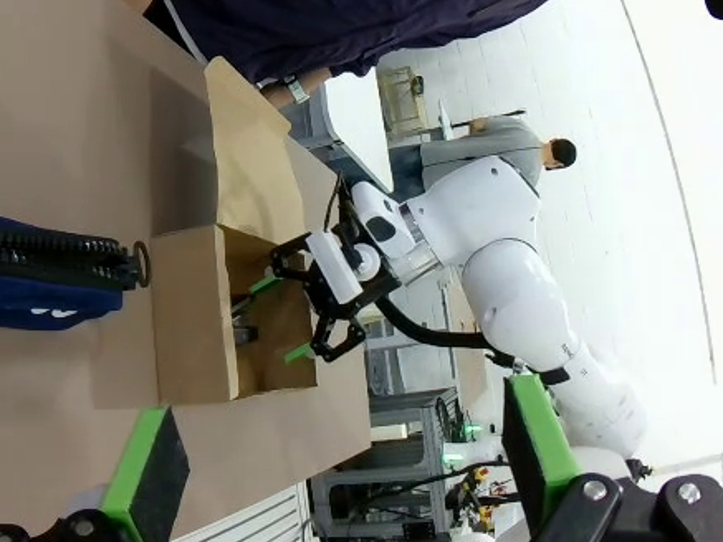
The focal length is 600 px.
Let me know the depth of the surface at column 612, row 57.
=> ~13.9 feet.
For this image, determine the depth of the surface at column 47, row 190.
=> ~1.5 feet.
Would the surface at column 287, row 180 be more than 6 feet from the camera in this shot?
=> Nope.
From the camera's point of view, is the surface at column 621, row 280 or the surface at column 333, row 539 farther away?
=> The surface at column 621, row 280.
